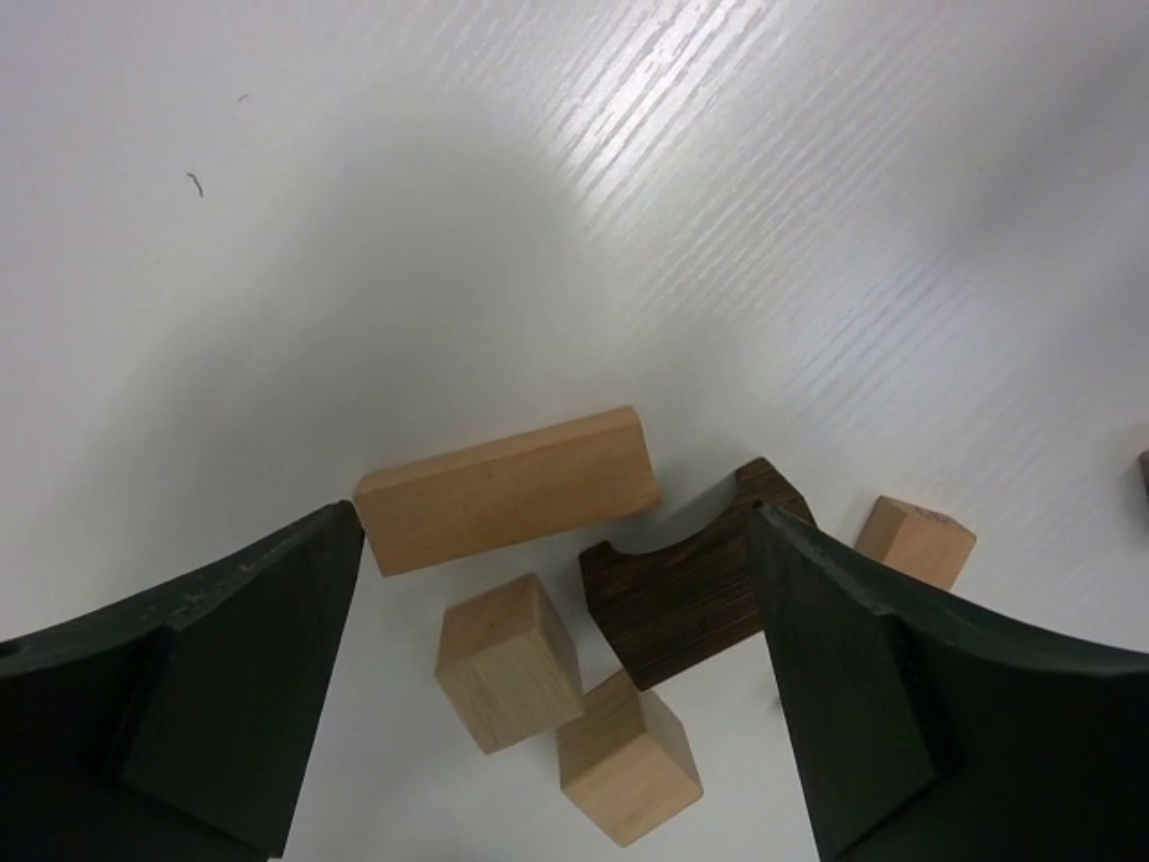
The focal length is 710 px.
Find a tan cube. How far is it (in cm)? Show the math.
Pixel: (629, 771)
Edges: (581, 809), (673, 716)
Size in pixels = sqrt((673 - 581)^2 + (809 - 716)^2) = 131 px
Physical size ≈ 3.8 cm
Depth = focal length * physical size / size in pixels = 710 * 3.8 / 131 = 20.6 cm
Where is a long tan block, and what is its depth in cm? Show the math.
Pixel: (564, 476)
Edges: (493, 443), (519, 542)
Size in pixels = sqrt((519 - 493)^2 + (542 - 443)^2) = 102 px
Physical size ≈ 2.6 cm
Depth = focal length * physical size / size in pixels = 710 * 2.6 / 102 = 18.1 cm
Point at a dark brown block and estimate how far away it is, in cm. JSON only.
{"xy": [672, 606], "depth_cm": 17.4}
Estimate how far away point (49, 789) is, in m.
0.064
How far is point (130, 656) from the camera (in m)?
0.075
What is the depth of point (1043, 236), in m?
0.181
